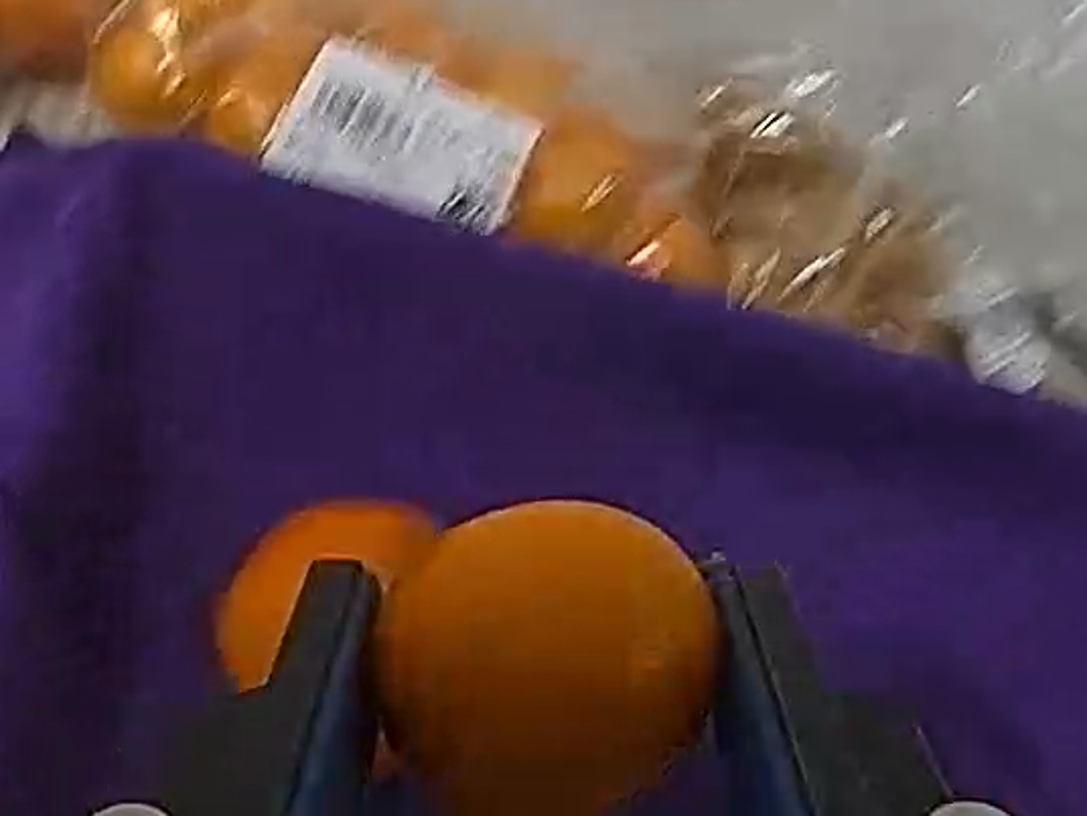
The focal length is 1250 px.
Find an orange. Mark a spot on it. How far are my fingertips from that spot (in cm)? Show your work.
Where the fingertips would meet: pixel (544, 608), depth ≈ 13.1 cm
Orange: pixel (546, 652), depth ≈ 10.7 cm
Ahead = object depth − fingertip depth = 10.7 − 13.1 = -2.4 cm
Right of the fingertips ≈ 0.0 cm
Down from the fingertips ≈ -0.2 cm
Distance = √(ahead² + right² + down²) = √((-2.4)² + 0.0² + (-0.2)²) = 2.4 cm
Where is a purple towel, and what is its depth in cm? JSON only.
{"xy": [175, 350], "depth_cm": 22.1}
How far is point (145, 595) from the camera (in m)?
0.19
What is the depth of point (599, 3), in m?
0.34
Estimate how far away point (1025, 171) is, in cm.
36.8
